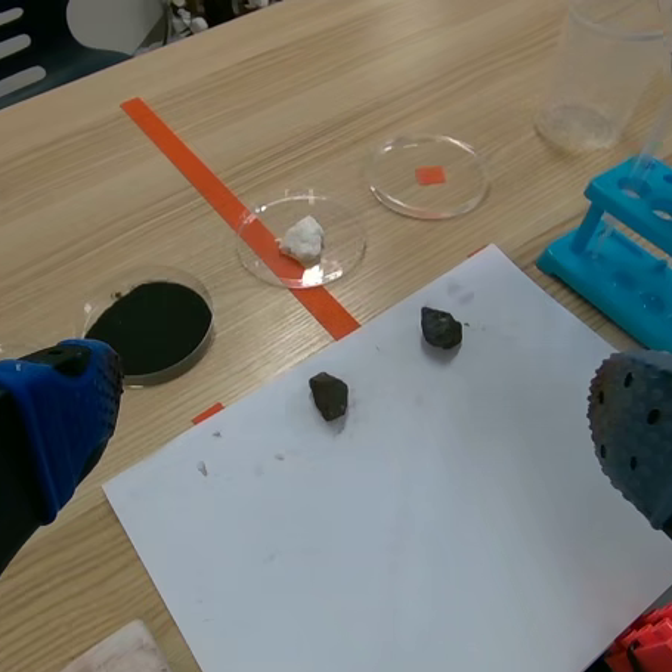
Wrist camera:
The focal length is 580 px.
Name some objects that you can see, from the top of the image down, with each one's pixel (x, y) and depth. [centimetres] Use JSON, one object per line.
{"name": "red plastic part", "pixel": [426, 175], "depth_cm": 44.6}
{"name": "clear petri dish", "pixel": [432, 177], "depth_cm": 44.5}
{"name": "clear petri dish", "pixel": [260, 231], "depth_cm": 41.9}
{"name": "white rock", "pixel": [303, 241], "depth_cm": 39.4}
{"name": "dark rock", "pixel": [439, 328], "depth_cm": 34.6}
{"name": "black powder dish", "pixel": [158, 330], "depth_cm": 36.9}
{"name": "dark rock", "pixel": [330, 395], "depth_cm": 32.4}

